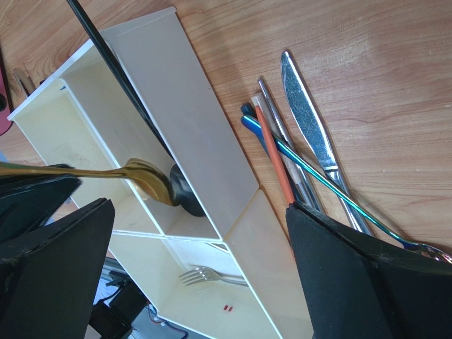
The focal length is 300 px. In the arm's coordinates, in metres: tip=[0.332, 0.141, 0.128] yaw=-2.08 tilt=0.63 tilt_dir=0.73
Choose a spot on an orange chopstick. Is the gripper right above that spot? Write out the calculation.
Orange chopstick: at (269, 140)
Spot straight below the gripper: (287, 109)
Offset right in the picture ≈ -0.006 m
Offset up in the picture ≈ -0.023 m
Picture right, in the arm's axes = (cos(yaw), sin(yaw)) = (cos(-2.08), sin(-2.08)) = (-0.487, -0.873)
Picture up, in the arm's axes = (-sin(yaw), cos(yaw)) = (0.873, -0.487)
Move = offset right × picture right + offset up × picture up = -0.006 × (-0.487, -0.873) + (-0.023) × (0.873, -0.487) = (-0.017, 0.016) m
New position = tip + move = (0.332, 0.141) + (-0.017, 0.016) = (0.315, 0.157) m
Distance to move = √((-0.017)² + 0.016²) = 0.023 m
Lined up (within 0.02 m)? 0.023 ≥ 0.02, so no
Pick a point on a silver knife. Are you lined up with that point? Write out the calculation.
Silver knife: at (310, 125)
Spot straight below the gripper: (287, 109)
Offset right in the picture ≈ 0.020 m
Offset up in the picture ≈ -0.006 m
Picture right, in the arm's axes = (cos(yaw), sin(yaw)) = (cos(-2.08), sin(-2.08)) = (-0.487, -0.873)
Picture up, in the arm's axes = (-sin(yaw), cos(yaw)) = (0.873, -0.487)
Move = offset right × picture right + offset up × picture up = 0.020 × (-0.487, -0.873) + (-0.006) × (0.873, -0.487) = (-0.015, -0.015) m
New position = tip + move = (0.332, 0.141) + (-0.015, -0.015) = (0.317, 0.126) m
Distance to move = √((-0.015)² + (-0.015)²) = 0.021 m
Lined up (within 0.02 m)? 0.021 ≥ 0.02, so no
